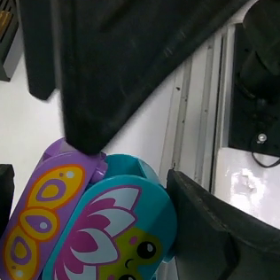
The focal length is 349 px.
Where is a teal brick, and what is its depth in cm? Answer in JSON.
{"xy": [112, 260], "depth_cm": 12.9}
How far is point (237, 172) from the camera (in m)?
0.412
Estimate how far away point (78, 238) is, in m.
0.128
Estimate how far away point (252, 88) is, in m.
0.439
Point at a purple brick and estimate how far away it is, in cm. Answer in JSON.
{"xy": [42, 224], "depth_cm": 12.7}
